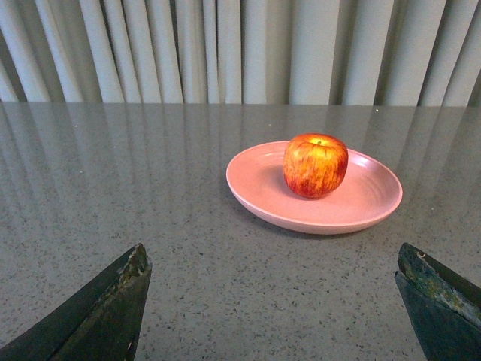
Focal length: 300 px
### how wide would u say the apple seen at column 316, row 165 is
Around 0.065 metres

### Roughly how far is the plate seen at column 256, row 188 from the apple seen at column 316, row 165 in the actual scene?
Around 0.082 metres

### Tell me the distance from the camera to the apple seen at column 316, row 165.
Around 0.301 metres

